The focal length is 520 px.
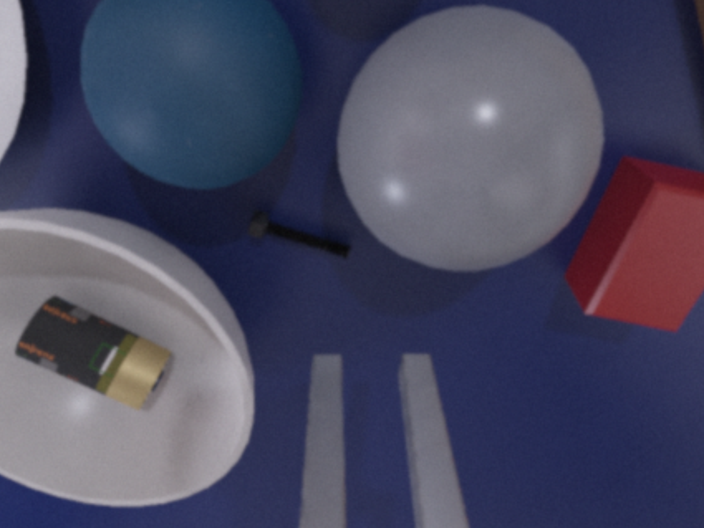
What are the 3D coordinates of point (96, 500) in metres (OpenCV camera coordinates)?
(-0.101, 0.094, 0.203)

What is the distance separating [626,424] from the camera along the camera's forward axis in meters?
0.232

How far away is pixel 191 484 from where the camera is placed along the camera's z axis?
0.646 feet

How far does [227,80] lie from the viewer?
0.383 ft

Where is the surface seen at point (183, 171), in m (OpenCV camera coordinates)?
(-0.042, -0.023, 0.129)

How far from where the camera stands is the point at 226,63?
4.56 inches

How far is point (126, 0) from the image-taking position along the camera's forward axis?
11.5 cm

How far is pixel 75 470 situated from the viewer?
0.209 metres

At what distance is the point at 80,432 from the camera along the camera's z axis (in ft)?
0.713

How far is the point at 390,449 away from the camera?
0.817ft
